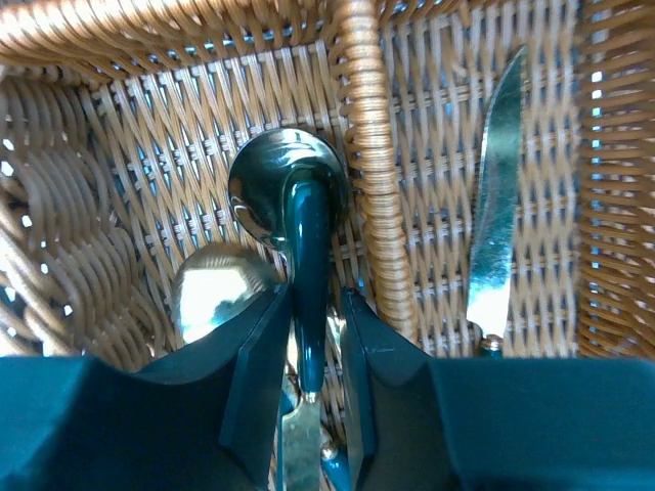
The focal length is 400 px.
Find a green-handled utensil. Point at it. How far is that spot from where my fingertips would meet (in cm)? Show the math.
Where the fingertips would meet: pixel (311, 294), depth ≈ 14.9 cm
Green-handled utensil: pixel (487, 306), depth ≈ 16.5 cm
Forward = object depth - fingertip depth = 16.5 - 14.9 = 1.6 cm
Right of the fingertips ≈ 7.2 cm
Down from the fingertips ≈ 0.7 cm
Distance = sqrt(forward^2 + right^2 + down^2) = sqrt(1.6^2 + 7.2^2 + 0.7^2) = 7.4 cm
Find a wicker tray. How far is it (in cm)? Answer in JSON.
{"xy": [133, 101], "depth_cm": 13.8}
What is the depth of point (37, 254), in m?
0.103
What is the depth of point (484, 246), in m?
0.158
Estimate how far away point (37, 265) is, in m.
0.103
